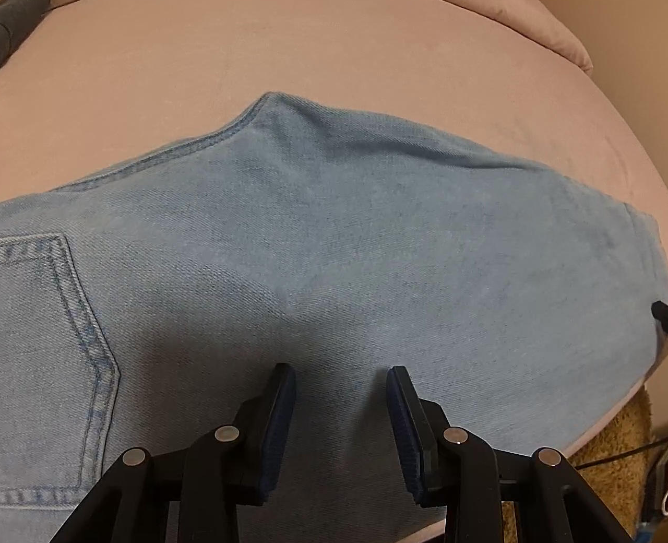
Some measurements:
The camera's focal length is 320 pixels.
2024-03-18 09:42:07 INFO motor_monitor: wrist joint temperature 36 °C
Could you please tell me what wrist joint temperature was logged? 36 °C
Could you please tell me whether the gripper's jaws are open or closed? The gripper's jaws are open.
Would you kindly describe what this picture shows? A black two-fingered gripper is held over a light blue denim item with a stitched pocket, lying on a soft pinkish surface.
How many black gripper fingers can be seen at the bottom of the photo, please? There are two black gripper fingers.
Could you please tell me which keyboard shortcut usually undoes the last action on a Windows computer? Ctrl + Z
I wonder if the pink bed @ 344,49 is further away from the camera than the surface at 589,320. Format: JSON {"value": true}
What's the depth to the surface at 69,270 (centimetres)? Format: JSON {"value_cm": 9.6}
